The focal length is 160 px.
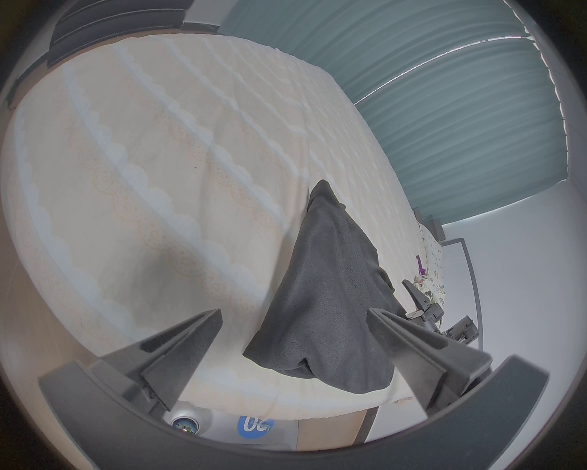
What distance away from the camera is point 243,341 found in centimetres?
10.6

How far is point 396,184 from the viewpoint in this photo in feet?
3.11

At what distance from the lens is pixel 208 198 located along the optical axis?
117mm

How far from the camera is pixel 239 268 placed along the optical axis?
4.74 inches

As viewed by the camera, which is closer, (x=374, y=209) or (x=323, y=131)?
(x=323, y=131)

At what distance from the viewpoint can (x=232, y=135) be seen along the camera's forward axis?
5.76 inches

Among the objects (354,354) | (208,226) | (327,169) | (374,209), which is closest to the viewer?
(208,226)

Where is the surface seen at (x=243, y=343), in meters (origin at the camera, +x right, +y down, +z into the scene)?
(-0.037, 0.084, 0.105)

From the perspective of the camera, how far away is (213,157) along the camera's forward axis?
5.02 inches

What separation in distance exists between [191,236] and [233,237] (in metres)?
0.03

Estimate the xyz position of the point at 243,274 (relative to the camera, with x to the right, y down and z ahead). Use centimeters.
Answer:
(-3.8, 3.1, 12.1)

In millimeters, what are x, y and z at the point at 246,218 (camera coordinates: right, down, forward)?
(-40, -15, 136)

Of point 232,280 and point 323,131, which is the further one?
point 323,131

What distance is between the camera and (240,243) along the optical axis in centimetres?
12.6

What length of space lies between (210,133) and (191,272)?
0.13 metres

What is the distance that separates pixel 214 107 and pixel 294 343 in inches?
9.86

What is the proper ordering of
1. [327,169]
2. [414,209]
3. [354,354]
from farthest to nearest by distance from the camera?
[414,209] → [327,169] → [354,354]

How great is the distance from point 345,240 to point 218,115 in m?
0.20

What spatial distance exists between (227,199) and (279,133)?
5.34 inches

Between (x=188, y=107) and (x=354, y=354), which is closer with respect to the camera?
(x=188, y=107)

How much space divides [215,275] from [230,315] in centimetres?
3.2

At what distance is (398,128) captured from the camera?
1084 millimetres

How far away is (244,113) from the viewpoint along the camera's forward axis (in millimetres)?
166
